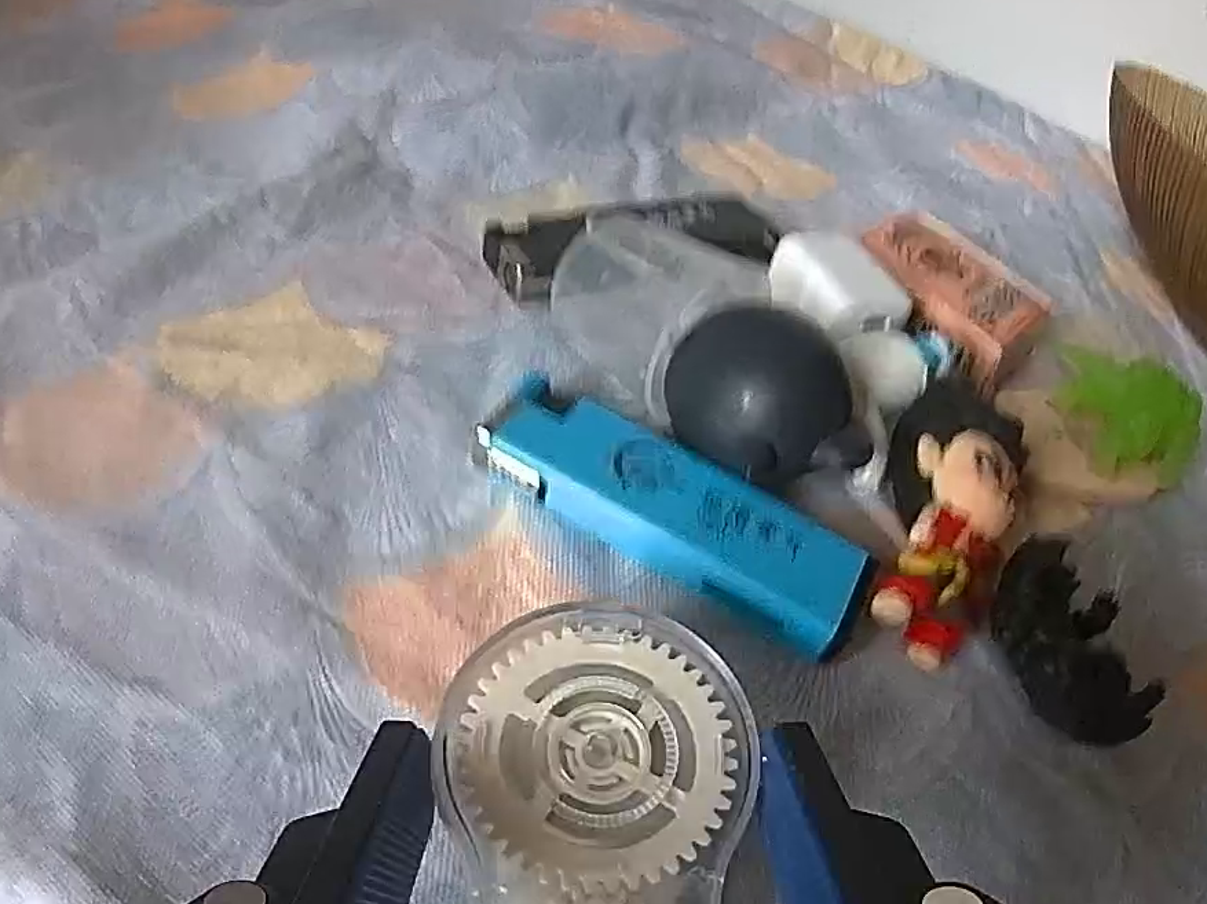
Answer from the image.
> Would the left arm have the shorter reach to the red-clad figurine, if arms stood at the photo's left and right edges?
no
> If you sort the red-clad figurine and the blue lighter by x ascending, which is at index 0, the red-clad figurine or the blue lighter?
the blue lighter
